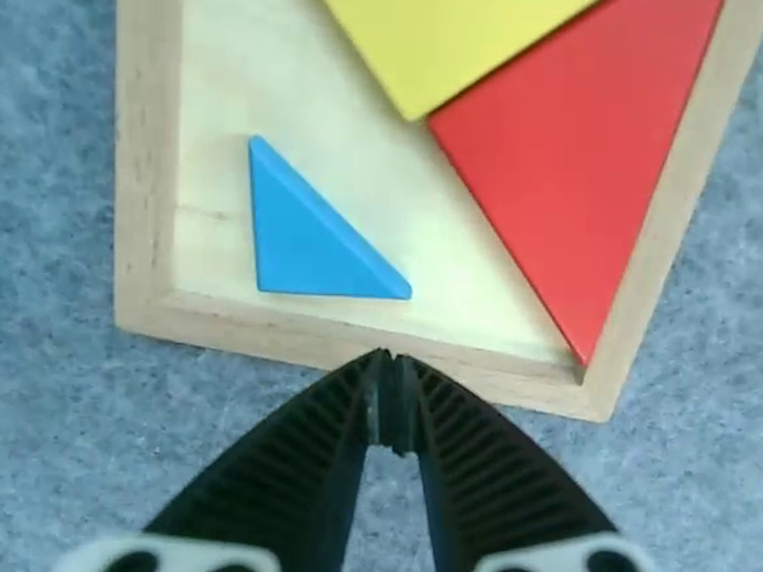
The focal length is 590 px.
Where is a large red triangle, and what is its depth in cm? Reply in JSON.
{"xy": [558, 143], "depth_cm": 12.1}
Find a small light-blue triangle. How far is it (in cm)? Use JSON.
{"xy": [309, 252], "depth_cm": 13.5}
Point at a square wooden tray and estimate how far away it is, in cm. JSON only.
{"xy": [224, 25], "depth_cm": 12.0}
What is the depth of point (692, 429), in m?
0.158
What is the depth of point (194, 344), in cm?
14.9
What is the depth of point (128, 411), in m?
0.161
